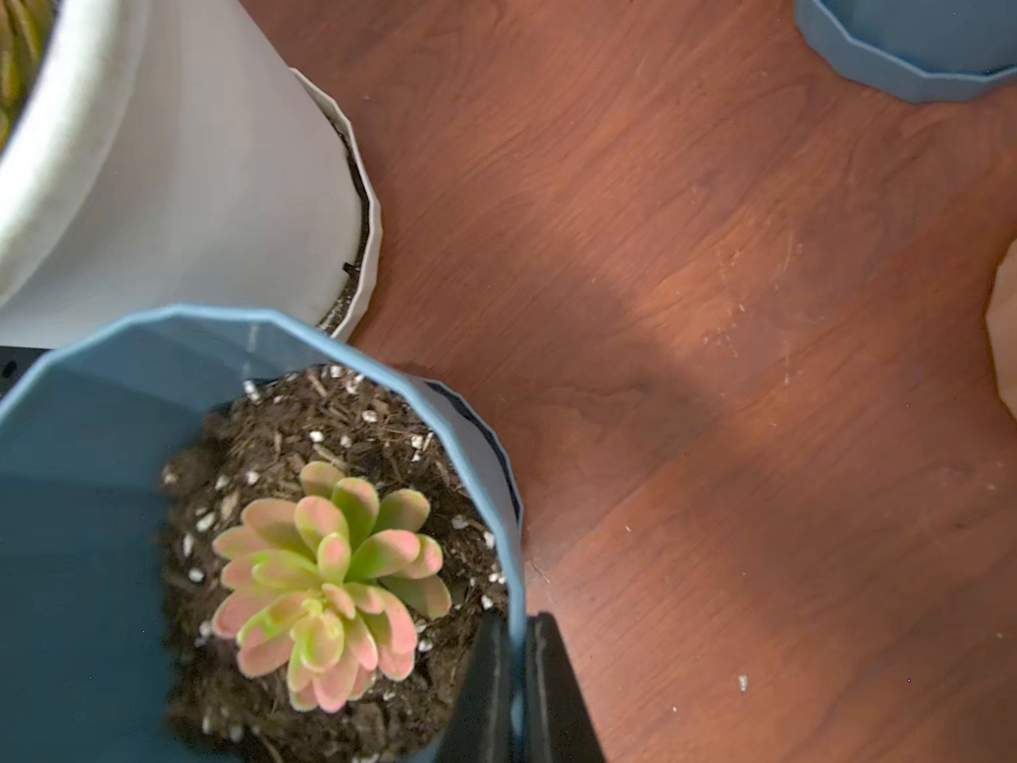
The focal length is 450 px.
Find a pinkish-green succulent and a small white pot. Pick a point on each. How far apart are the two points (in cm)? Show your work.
Pinkish-green succulent: at (331, 560), depth ≈ 13.2 cm
Small white pot: at (168, 188), depth ≈ 12.2 cm
Difference across the image ≈ 10.6 cm
Depth difference = 13.2 - 12.2 = 1.0 cm
Total distance = √(difference across the image² + depth difference²) = √(10.6² + 1.0²) = 10.6 cm
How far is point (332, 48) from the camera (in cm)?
23.2
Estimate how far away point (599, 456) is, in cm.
20.6
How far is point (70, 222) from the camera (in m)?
0.11
